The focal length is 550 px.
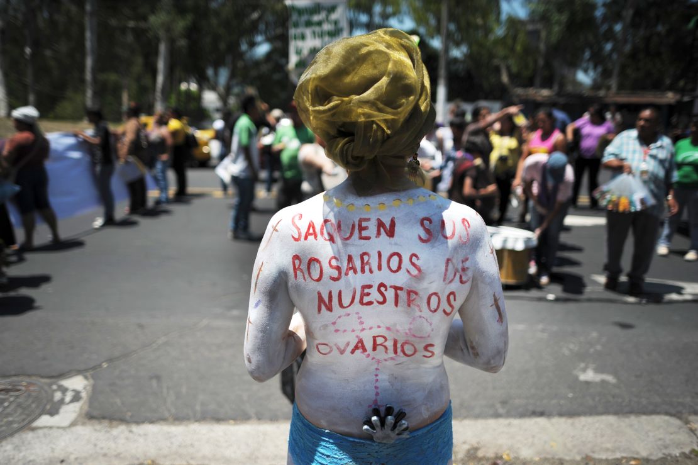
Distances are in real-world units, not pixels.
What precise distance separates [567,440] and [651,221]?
10.7ft

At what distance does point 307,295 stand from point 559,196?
5225 millimetres

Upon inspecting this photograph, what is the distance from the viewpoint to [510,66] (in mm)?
41375

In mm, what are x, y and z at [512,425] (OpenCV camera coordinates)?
(1012, 1198, 3430)

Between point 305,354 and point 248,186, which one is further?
point 248,186

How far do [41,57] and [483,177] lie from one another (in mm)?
32284

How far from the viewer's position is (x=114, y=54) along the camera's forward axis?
1231 inches

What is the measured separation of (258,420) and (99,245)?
17.7 feet

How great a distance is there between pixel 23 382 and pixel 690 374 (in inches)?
191

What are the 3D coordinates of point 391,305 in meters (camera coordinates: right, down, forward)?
(0.11, 0.18, 1.39)

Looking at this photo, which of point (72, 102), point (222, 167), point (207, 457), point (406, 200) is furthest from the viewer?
point (72, 102)

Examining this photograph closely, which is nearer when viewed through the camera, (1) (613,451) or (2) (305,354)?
(2) (305,354)

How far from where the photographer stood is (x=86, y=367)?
411cm

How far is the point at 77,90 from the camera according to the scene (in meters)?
34.9

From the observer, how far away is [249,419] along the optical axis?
3.46m

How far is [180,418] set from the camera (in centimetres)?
346

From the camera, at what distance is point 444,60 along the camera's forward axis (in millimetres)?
21391

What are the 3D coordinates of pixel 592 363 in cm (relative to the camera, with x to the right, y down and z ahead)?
(190, 102, 431)

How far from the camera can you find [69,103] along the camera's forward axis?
129 ft

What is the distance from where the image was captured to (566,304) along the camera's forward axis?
5.70 metres

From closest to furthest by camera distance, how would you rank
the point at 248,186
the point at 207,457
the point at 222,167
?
the point at 207,457 < the point at 248,186 < the point at 222,167

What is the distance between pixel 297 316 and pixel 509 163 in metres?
7.42

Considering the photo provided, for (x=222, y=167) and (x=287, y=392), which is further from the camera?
(x=222, y=167)
